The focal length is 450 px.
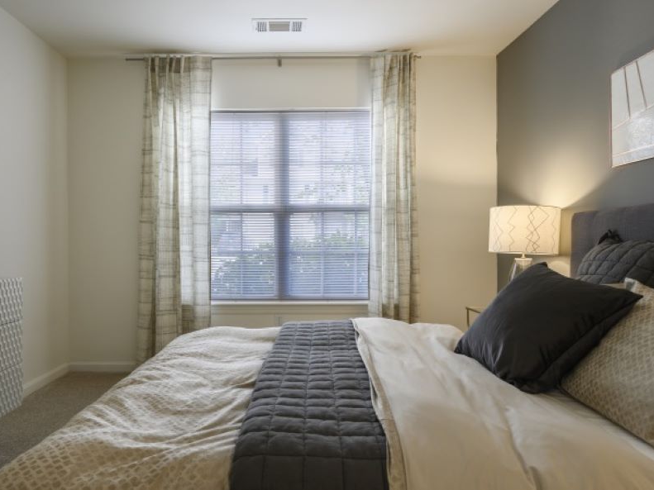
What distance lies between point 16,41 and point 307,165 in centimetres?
229

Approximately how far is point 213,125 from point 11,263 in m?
1.85

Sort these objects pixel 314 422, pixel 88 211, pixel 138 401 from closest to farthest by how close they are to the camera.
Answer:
pixel 314 422 → pixel 138 401 → pixel 88 211

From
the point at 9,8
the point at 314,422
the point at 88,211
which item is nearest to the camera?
the point at 314,422

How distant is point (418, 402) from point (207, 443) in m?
0.54

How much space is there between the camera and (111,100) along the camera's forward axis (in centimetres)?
364

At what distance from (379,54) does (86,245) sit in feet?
9.43

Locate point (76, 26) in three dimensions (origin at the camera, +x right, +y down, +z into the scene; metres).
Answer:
(-1.78, -1.56, 3.09)

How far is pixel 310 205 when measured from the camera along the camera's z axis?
3.86 meters

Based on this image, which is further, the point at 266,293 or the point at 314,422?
the point at 266,293

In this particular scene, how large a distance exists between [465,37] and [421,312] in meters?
2.17

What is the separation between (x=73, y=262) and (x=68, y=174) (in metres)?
0.74

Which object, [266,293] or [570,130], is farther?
[266,293]

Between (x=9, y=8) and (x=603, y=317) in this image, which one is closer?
(x=603, y=317)

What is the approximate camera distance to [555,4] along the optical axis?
122 inches

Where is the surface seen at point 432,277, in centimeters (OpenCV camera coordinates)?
(87, 27, 388)

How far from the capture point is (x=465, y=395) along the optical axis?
134 centimetres

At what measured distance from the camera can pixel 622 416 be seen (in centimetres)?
127

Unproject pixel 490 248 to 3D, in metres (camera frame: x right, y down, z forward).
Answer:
(1.08, 0.02, 3.13)

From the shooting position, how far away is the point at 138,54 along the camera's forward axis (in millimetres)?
3583

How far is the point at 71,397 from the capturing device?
9.87ft

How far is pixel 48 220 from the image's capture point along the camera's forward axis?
3.35 metres

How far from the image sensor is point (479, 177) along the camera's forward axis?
390cm
